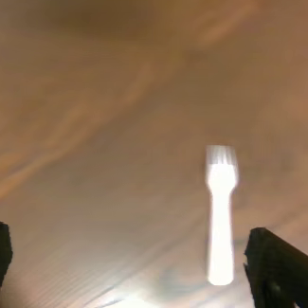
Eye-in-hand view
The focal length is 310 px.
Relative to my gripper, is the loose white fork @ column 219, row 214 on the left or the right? right
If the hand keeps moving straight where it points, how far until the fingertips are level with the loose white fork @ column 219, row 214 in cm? 21.6 centimetres
